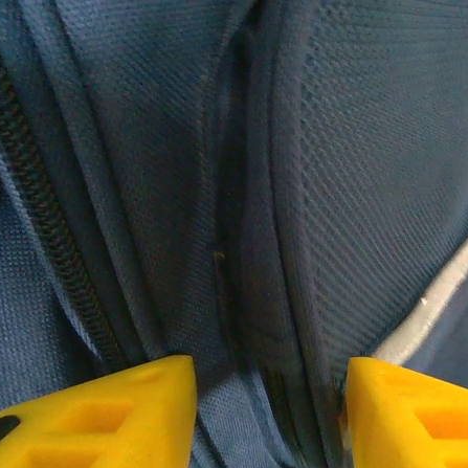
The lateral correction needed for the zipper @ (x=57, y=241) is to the left.
